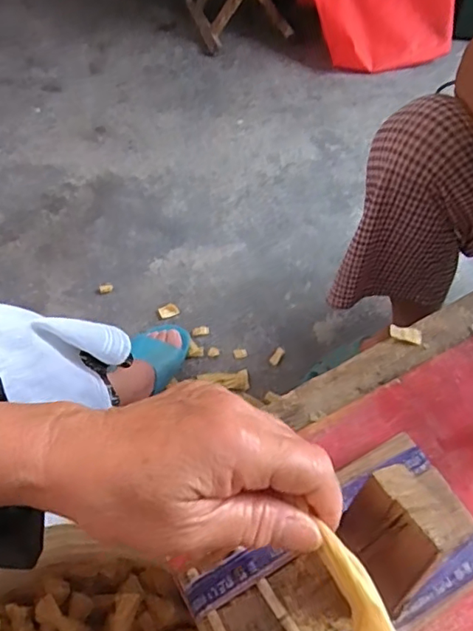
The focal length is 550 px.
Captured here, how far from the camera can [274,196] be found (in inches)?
45.92

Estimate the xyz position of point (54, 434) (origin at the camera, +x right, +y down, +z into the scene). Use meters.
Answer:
(-0.080, 0.052, 0.239)

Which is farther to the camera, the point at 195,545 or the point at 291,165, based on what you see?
the point at 291,165

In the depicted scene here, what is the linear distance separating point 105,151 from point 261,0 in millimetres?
649

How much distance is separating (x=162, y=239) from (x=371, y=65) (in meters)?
0.800

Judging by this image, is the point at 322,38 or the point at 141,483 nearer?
the point at 141,483

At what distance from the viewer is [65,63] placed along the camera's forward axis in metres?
1.419

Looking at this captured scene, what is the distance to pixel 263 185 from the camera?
1.187m

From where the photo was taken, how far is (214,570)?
0.296m

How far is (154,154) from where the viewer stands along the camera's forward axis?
4.069ft

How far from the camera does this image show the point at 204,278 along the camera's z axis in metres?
1.015

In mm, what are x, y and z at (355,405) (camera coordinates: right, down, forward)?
(81, 61, 383)

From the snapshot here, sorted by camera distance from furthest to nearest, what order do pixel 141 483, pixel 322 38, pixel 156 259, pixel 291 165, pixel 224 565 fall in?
1. pixel 322 38
2. pixel 291 165
3. pixel 156 259
4. pixel 224 565
5. pixel 141 483

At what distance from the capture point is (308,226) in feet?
3.623

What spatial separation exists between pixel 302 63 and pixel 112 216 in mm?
739

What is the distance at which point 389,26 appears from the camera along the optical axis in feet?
4.709

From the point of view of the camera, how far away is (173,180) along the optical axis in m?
1.196

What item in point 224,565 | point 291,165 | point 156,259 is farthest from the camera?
point 291,165

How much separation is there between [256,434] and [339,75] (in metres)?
1.425

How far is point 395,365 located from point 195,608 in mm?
222

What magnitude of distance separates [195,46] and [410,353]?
1.345m

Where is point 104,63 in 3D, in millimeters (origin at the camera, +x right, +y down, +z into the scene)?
(-352, -670, 1442)

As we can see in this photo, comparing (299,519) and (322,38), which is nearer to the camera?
(299,519)
